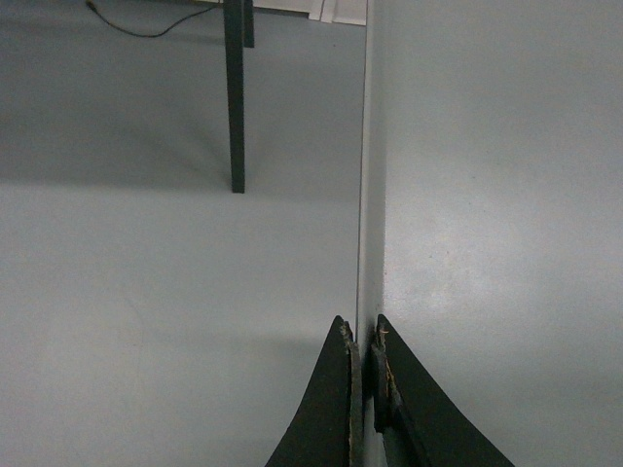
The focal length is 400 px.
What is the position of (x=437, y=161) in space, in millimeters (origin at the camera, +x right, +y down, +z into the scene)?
(37, -25, 125)

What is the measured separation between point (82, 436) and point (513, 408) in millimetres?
968

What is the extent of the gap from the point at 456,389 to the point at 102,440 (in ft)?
3.076

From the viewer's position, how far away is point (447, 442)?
6.4cm

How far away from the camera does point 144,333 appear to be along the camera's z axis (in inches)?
35.79

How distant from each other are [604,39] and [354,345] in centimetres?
15.9

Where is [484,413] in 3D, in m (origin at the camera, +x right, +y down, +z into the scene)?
(0.044, 0.047, 0.106)

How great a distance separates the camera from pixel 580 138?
13.1 cm

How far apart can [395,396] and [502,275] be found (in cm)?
5.8

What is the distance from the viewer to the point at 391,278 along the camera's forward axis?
11.1cm

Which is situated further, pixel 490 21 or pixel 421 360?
pixel 490 21

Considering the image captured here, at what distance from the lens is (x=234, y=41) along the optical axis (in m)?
0.766

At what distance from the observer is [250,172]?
110.1 cm

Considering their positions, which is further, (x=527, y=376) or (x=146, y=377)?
(x=146, y=377)

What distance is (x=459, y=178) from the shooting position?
0.405 feet

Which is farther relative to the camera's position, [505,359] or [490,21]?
[490,21]

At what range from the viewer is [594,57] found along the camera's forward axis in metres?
0.148
